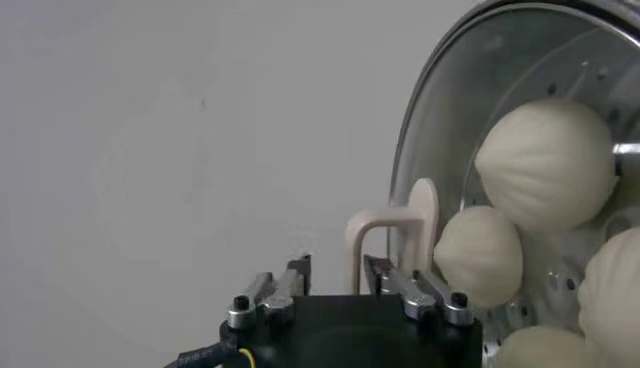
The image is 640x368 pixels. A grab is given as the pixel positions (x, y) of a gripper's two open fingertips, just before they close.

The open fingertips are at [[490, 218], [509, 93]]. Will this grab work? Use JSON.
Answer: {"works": false, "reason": "misses"}

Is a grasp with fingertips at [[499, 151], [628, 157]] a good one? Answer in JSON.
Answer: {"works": true}

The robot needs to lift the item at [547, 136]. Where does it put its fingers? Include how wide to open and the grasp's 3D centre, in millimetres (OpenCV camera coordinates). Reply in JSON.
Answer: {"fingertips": [[531, 239], [557, 89]], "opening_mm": 90, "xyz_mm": [133, -13, 195]}

